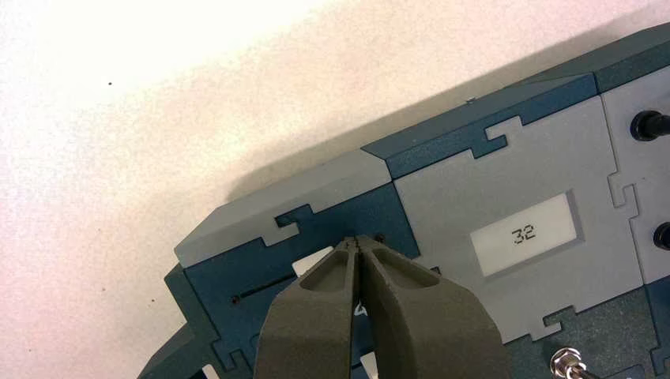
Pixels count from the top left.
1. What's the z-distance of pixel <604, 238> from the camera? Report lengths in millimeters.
162
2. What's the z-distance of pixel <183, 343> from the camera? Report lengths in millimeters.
156
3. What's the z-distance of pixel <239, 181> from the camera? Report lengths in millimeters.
231
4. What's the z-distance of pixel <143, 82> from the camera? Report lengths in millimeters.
214
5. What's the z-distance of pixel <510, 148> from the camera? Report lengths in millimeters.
150
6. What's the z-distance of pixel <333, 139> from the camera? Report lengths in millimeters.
230
